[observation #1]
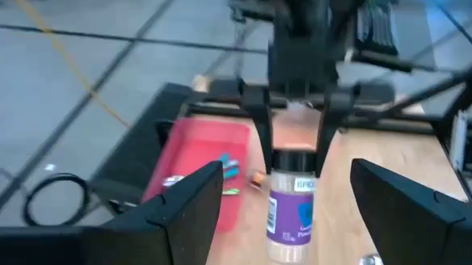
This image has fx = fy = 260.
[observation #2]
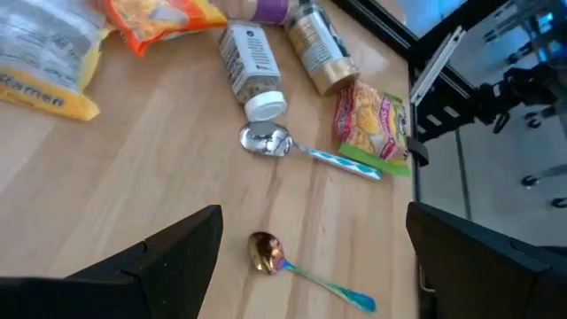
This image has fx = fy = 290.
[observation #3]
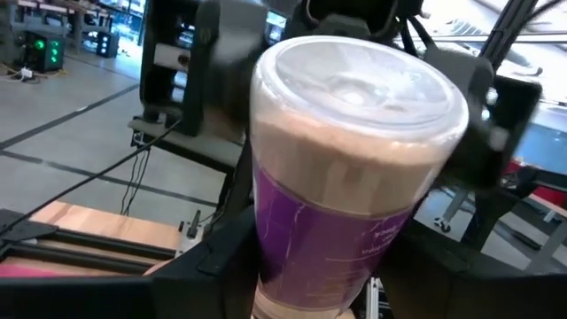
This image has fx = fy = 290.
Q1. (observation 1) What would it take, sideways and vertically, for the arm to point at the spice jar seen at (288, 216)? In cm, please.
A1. The offset is 1.6 centimetres to the right and 11.4 centimetres down.

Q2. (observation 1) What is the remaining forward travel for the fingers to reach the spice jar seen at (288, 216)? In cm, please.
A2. Something like 10.8 centimetres.

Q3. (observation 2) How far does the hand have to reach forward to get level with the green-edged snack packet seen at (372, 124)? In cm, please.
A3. 27.2 centimetres more.

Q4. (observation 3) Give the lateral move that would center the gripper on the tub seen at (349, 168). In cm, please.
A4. 0.2 centimetres to the right or so.

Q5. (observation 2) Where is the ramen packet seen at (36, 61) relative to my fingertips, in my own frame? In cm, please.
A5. You'd move 18.2 centimetres to the left, 5.4 centimetres up and 11.0 centimetres forward.

